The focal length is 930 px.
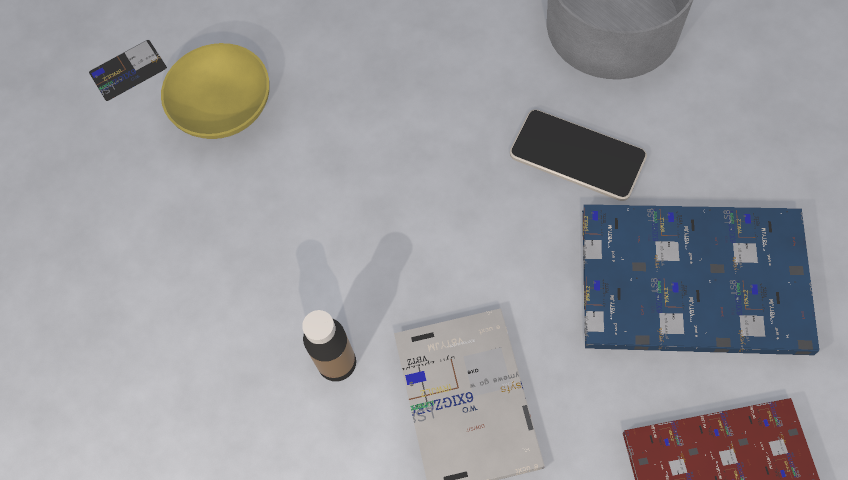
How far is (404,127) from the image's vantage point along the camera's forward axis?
1115 millimetres

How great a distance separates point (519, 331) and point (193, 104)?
48.8 centimetres

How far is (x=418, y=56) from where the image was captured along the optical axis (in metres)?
1.16

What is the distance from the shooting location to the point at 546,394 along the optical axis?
0.97 m

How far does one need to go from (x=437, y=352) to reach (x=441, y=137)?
270 millimetres

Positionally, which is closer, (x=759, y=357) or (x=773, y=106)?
(x=759, y=357)

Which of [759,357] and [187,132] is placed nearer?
[759,357]

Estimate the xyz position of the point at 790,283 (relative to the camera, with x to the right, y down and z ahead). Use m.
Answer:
(0.390, 0.046, 0.990)

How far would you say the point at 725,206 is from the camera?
1.05 m

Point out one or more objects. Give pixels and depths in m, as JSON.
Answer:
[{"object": "book", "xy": [697, 280], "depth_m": 0.998}, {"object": "phone", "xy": [578, 154], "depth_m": 1.077}]

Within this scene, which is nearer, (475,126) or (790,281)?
(790,281)

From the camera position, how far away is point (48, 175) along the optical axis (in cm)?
111.7

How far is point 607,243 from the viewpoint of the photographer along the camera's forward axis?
3.350 ft

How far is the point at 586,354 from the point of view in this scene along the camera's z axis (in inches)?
38.94

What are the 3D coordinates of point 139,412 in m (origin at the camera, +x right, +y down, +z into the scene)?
(-0.303, 0.184, 0.992)

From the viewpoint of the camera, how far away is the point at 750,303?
0.98m

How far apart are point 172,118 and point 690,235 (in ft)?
2.01

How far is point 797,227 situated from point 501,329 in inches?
13.54
